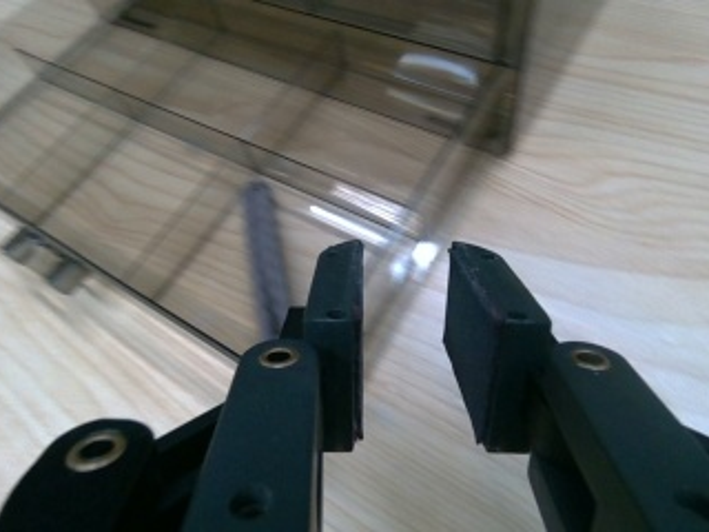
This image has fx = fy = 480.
**depth check: the spot at pixel column 83, row 29 vs the thin dark rod located at column 264, row 249, which is farther**
The spot at pixel column 83, row 29 is the farther one.

**Of the spot at pixel column 610, row 280 and the spot at pixel column 198, row 25, which one is farther from the camera?**
The spot at pixel column 198, row 25 is further away.

**Okay, how far behind the spot at pixel column 614, row 36 does the spot at pixel column 23, row 78 sit, in inches?**
by 2.1 in

**How far does the camera sit from the spot at pixel column 402, row 304, in inches?**
Depth: 6.1 in.

**Report the depth value at the spot at pixel column 142, row 118. Give it in inches.**
That's 8.7 in.

